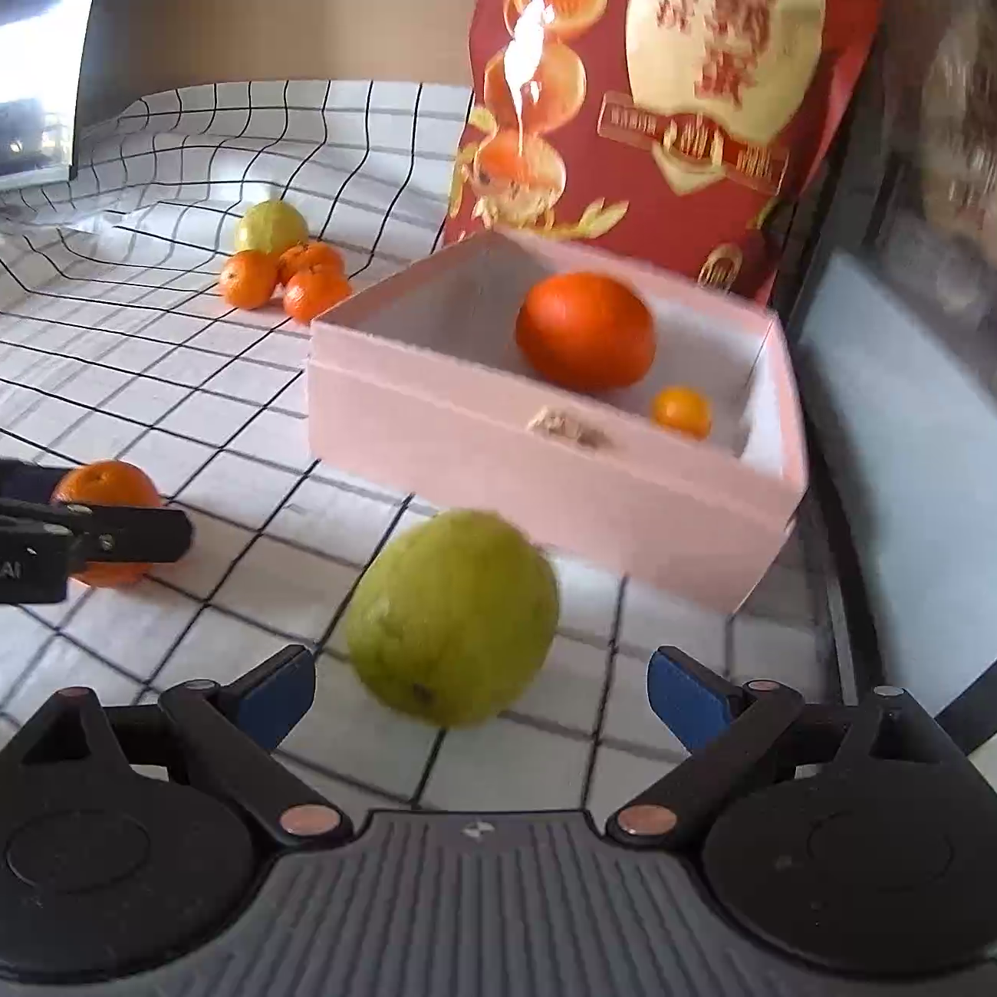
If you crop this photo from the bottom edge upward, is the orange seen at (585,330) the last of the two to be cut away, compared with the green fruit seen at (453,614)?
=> Yes.
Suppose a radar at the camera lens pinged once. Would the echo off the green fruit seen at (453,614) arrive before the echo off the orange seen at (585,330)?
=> Yes.
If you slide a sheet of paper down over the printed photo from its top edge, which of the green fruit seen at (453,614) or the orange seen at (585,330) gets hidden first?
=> The orange.
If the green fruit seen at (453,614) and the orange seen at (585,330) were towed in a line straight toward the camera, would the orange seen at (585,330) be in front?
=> No.
